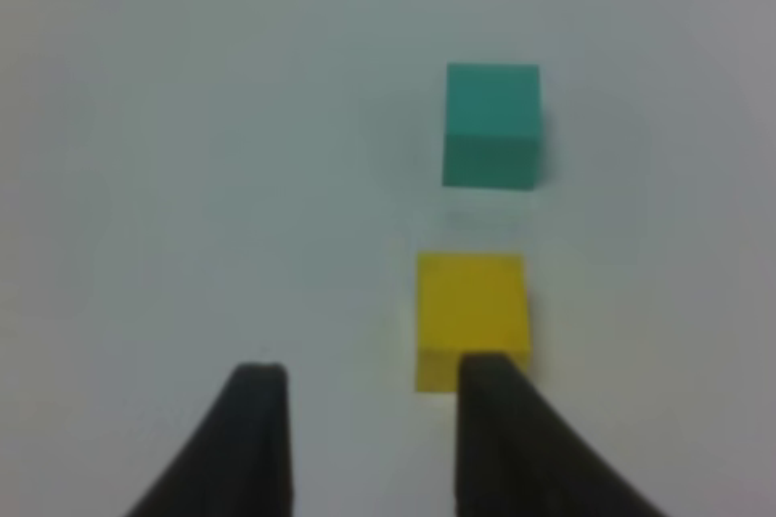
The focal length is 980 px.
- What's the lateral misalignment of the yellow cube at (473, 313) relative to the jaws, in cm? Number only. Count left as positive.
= -5.6
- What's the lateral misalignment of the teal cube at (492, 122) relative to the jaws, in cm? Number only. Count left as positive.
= -7.4
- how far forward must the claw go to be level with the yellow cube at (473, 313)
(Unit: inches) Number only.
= 8.3
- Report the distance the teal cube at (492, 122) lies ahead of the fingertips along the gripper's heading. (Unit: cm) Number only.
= 28.3
